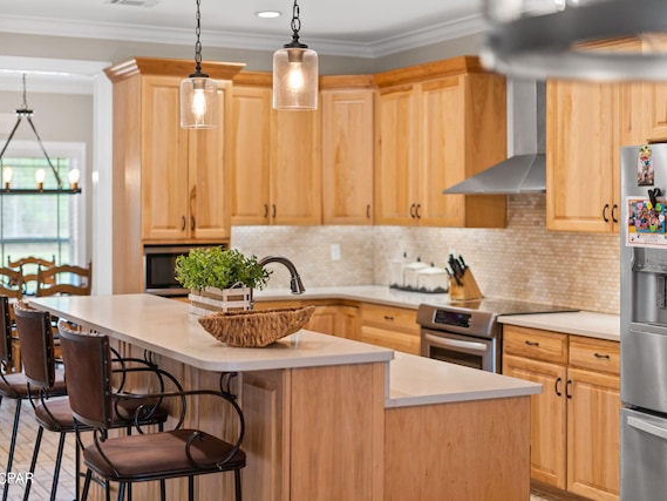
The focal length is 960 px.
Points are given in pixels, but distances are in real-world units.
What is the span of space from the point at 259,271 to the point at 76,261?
6.44 m

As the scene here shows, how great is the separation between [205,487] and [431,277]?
3201 millimetres

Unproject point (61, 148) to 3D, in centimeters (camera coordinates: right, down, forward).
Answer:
(-266, -100, 930)

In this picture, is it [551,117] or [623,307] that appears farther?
[551,117]

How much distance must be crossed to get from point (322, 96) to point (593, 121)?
7.87ft

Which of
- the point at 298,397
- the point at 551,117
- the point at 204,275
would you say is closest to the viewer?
the point at 298,397

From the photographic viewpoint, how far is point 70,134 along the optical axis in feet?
30.5

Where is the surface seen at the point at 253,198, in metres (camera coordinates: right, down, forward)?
(-0.54, -0.35, 6.48)

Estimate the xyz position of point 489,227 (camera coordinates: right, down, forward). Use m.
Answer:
(0.96, -0.14, 5.88)

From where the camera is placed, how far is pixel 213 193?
6.20 meters

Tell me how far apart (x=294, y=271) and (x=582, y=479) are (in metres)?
2.03

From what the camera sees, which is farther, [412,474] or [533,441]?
[533,441]

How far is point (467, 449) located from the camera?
9.77 feet

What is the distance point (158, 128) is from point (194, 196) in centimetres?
48

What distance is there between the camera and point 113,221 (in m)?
6.32

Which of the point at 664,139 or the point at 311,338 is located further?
the point at 664,139

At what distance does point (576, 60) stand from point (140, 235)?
5505mm

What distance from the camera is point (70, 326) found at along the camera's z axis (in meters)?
3.82

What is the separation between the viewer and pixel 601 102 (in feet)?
15.3

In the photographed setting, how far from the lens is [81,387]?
2821mm

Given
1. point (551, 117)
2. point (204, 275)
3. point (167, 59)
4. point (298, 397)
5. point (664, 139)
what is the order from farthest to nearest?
point (167, 59), point (551, 117), point (664, 139), point (204, 275), point (298, 397)

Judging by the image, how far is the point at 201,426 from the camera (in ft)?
11.3

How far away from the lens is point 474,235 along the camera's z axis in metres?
6.20
